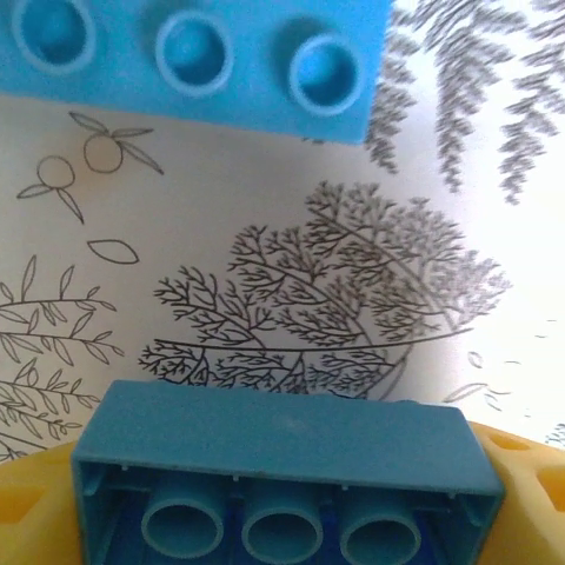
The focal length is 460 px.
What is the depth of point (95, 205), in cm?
8.3
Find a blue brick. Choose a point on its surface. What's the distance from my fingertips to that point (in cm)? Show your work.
Where the fingertips would meet: pixel (278, 451), depth ≈ 9.4 cm
Blue brick: pixel (284, 452), depth ≈ 7.2 cm
Ahead = object depth - fingertip depth = 7.2 - 9.4 = -2.2 cm
Right of the fingertips ≈ 0.0 cm
Down from the fingertips ≈ -0.8 cm
Straight-line distance = √(ahead² + right² + down²) = √((-2.2)² + 0.0² + (-0.8)²) = 2.3 cm
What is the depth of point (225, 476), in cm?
7.4
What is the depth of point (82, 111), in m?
0.077
